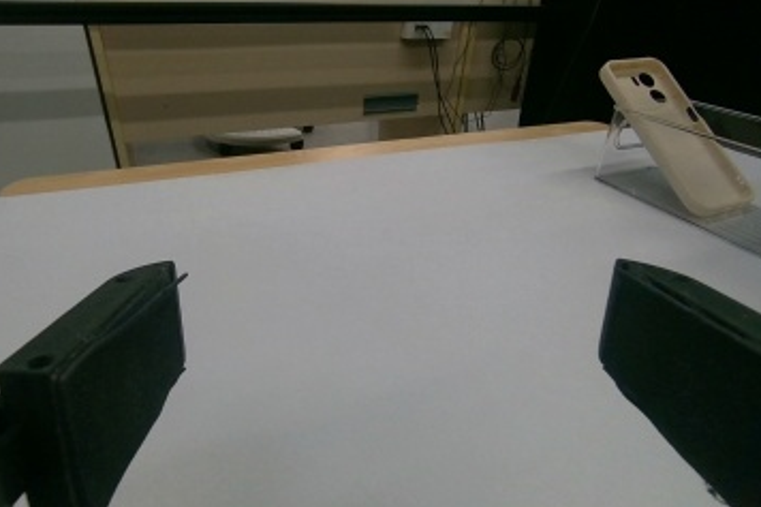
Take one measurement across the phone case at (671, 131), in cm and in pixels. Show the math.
Real span: about 17.1 cm
Edges: (621, 60), (727, 210)
Apparent span = sqrt((727 - 621)^2 + (210 - 60)^2) = 184 px
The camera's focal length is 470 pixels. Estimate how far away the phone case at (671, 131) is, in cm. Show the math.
Distance = focal length * real span / apparent span = 470 * 17.1 / 184 = 43.7 cm
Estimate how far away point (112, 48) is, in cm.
124.2
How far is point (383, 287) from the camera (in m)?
0.299
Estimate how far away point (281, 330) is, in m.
0.260
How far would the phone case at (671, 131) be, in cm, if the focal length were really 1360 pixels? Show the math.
Distance = focal length * real span / apparent span = 1360 * 17.1 / 184 = 126.4 cm
